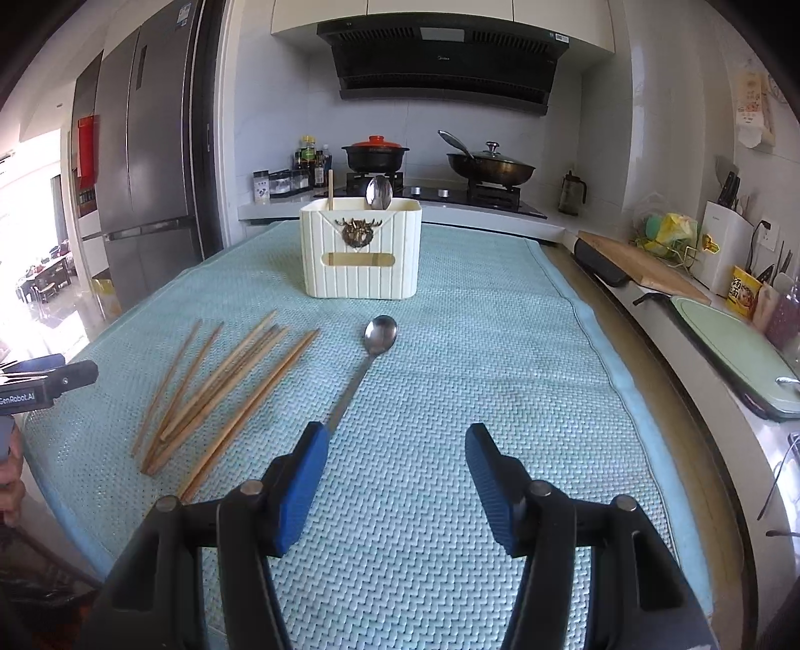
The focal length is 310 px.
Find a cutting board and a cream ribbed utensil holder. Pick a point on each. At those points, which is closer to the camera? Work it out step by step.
Cutting board: pixel (645, 264), depth ≈ 43.9 cm
Cream ribbed utensil holder: pixel (360, 255), depth ≈ 38.4 cm
Comparison: 38.4 < 43.9
Closer to the camera: cream ribbed utensil holder
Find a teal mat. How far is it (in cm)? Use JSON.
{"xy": [500, 350], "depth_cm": 33.2}
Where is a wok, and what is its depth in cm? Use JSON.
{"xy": [490, 167], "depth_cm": 82.7}
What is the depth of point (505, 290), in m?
0.471
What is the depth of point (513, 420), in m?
0.246
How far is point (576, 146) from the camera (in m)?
0.979
